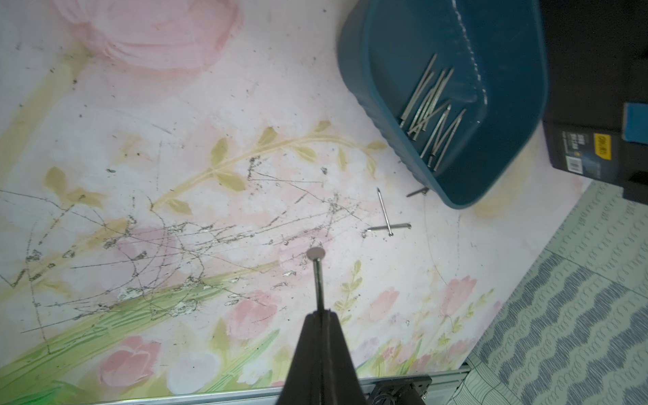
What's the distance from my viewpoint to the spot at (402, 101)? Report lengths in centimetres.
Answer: Somewhere near 25.8 centimetres.
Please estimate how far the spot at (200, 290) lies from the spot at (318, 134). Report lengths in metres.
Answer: 0.201 metres or so.
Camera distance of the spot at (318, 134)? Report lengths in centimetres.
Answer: That's 23.5 centimetres.
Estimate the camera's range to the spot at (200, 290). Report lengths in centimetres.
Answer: The spot at (200, 290) sits about 24.7 centimetres away.
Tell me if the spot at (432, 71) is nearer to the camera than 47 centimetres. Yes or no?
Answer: Yes
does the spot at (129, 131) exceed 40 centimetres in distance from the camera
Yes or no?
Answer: No
